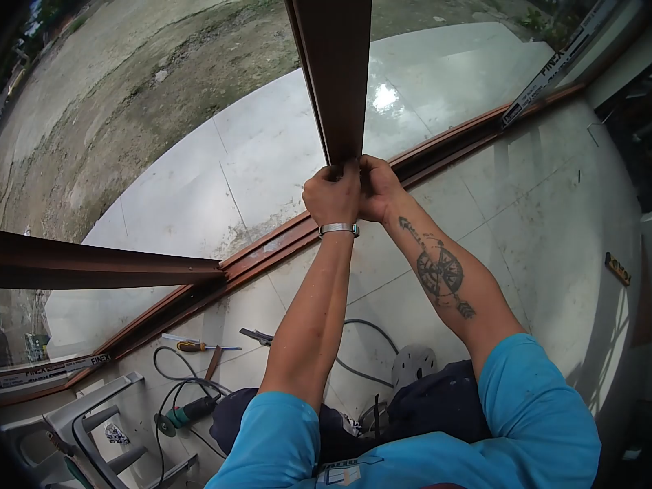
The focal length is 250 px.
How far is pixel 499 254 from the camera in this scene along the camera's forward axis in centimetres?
59.1

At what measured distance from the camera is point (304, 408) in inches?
8.96

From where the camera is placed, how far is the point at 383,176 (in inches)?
13.97

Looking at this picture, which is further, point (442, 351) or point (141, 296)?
point (141, 296)

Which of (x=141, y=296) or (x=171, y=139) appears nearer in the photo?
(x=141, y=296)

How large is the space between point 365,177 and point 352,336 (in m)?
0.410

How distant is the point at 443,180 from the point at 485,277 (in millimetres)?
431

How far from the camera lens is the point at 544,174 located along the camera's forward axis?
0.583 metres

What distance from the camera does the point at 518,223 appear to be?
1.935 feet

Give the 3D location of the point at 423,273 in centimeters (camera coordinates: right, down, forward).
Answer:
(12.9, 3.9, 31.6)

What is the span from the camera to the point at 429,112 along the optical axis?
64.1 centimetres

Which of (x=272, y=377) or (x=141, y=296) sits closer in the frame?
(x=272, y=377)

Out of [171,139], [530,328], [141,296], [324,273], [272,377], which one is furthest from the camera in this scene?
[171,139]

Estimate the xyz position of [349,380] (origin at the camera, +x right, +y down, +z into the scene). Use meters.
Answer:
(0.061, 0.367, 0.608)

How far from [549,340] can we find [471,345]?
693 mm

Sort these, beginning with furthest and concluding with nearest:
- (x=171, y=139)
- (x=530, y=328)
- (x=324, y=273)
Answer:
(x=171, y=139)
(x=530, y=328)
(x=324, y=273)

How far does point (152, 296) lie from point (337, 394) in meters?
0.655

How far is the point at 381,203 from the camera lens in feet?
1.191

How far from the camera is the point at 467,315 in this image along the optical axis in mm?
271

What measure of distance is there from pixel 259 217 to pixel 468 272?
0.534 meters

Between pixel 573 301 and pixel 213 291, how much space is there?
119.4 cm

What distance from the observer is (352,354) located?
60.4 centimetres

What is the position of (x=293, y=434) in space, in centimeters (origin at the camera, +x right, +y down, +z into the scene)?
(-3.5, 18.6, 19.4)
